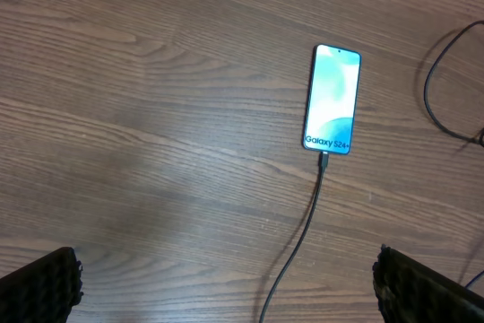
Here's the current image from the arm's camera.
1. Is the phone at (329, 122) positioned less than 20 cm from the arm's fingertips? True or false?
False
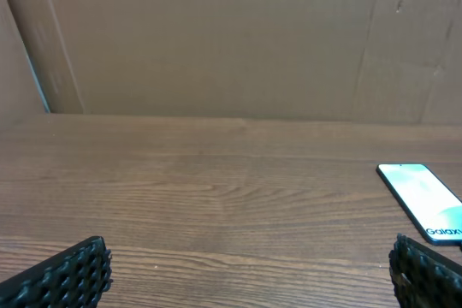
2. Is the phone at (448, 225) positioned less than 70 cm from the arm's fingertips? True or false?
True
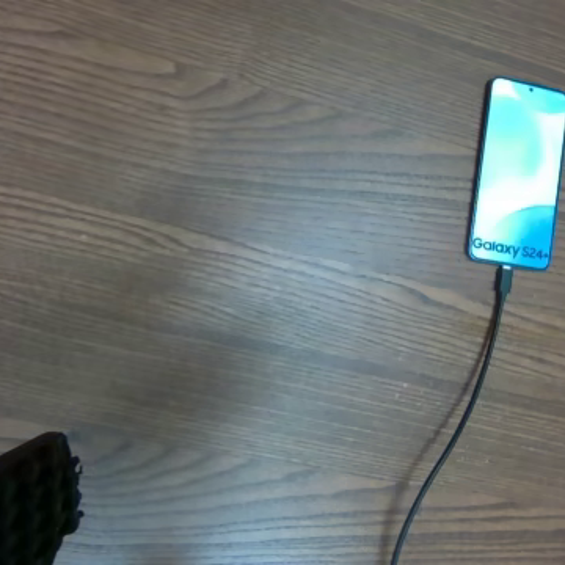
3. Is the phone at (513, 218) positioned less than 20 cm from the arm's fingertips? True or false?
False
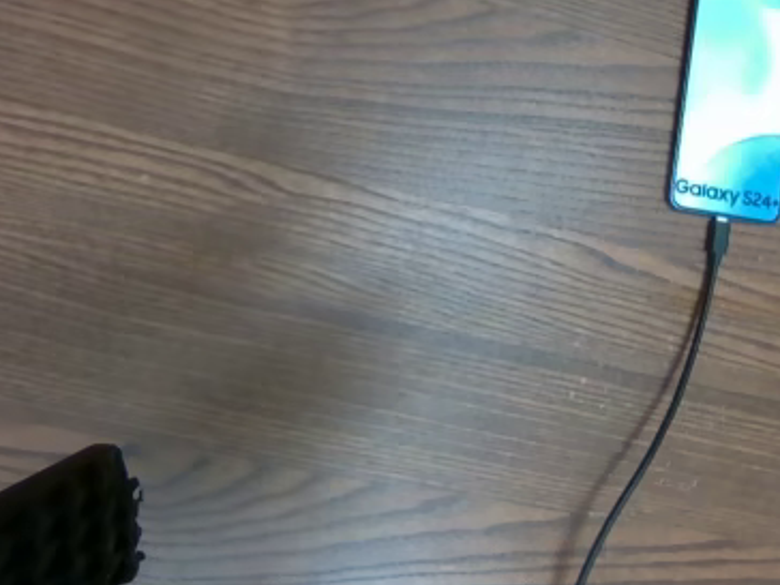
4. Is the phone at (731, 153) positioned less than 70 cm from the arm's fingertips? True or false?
True
